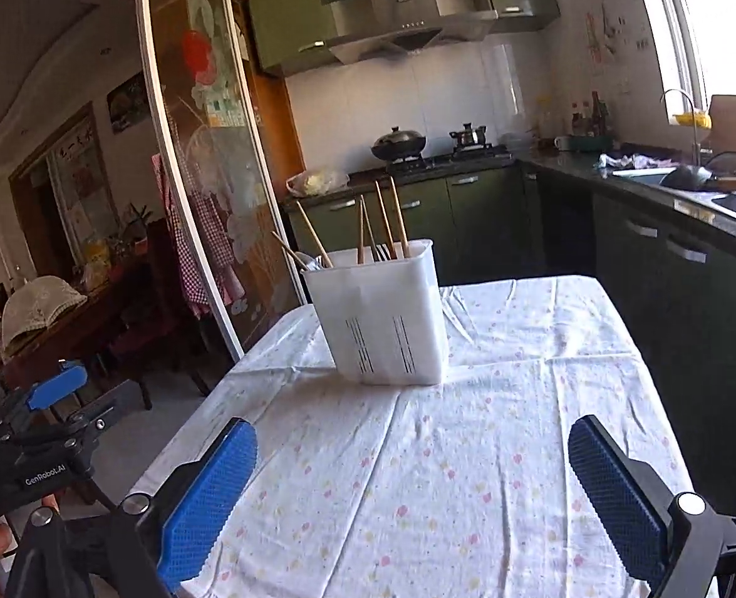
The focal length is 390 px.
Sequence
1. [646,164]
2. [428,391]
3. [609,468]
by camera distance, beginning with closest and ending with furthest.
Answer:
[609,468], [428,391], [646,164]

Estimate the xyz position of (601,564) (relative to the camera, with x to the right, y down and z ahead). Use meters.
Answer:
(0.157, 0.184, 0.184)

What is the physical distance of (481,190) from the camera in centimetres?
190.6

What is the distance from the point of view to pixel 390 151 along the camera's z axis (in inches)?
81.06

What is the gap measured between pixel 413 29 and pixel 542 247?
134.1cm

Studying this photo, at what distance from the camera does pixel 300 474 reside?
36.0 centimetres

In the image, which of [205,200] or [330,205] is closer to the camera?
[205,200]

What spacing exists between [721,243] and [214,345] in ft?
8.669

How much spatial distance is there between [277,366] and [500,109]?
2321 mm

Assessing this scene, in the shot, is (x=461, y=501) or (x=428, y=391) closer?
(x=461, y=501)

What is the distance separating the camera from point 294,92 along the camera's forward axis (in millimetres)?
2314

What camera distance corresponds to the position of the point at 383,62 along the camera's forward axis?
2.173 metres

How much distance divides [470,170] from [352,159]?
893 millimetres

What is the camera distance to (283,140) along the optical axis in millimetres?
2257

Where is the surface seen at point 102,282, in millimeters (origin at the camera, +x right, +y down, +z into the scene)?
(-1649, -125, 1976)

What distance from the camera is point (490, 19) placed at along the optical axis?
158.7 cm

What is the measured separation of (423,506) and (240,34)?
7.773 feet

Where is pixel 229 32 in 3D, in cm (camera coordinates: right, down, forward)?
(-77.1, -141.0, 159.9)

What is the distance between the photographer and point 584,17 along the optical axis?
1.412m

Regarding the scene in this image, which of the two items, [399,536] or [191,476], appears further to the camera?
[399,536]

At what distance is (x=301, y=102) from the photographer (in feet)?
7.674

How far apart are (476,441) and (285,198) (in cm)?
200.2

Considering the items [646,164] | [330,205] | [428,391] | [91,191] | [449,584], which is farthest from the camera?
[91,191]
